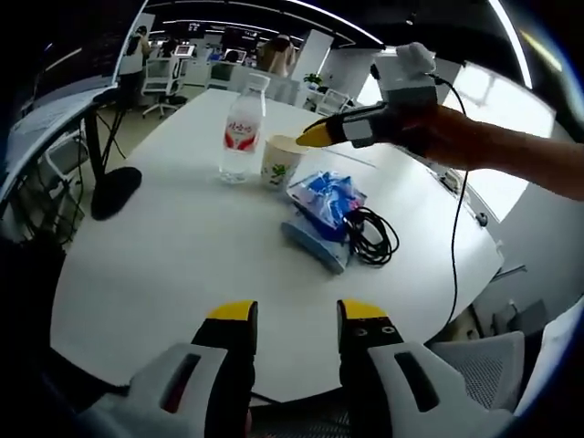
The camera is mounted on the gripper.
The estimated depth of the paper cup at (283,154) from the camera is 27.4 centimetres.
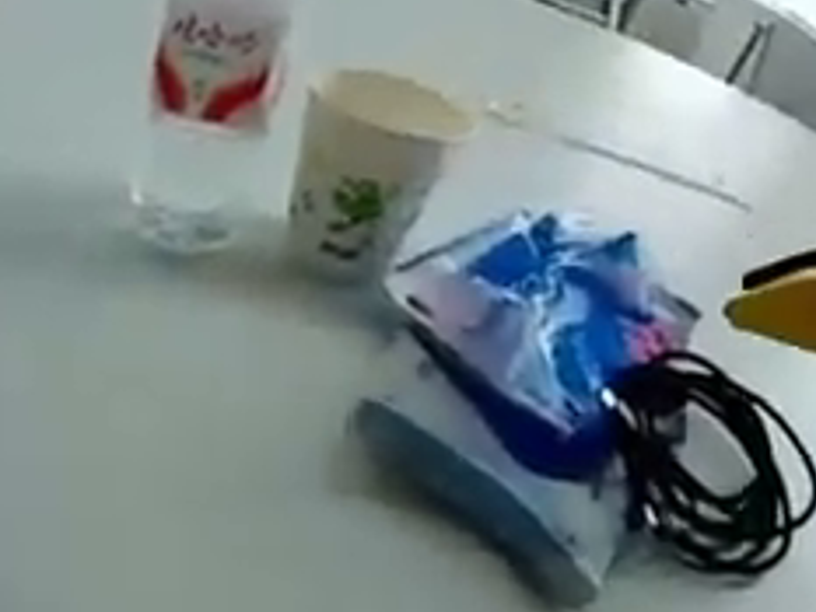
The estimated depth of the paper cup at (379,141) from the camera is 27.0 centimetres.
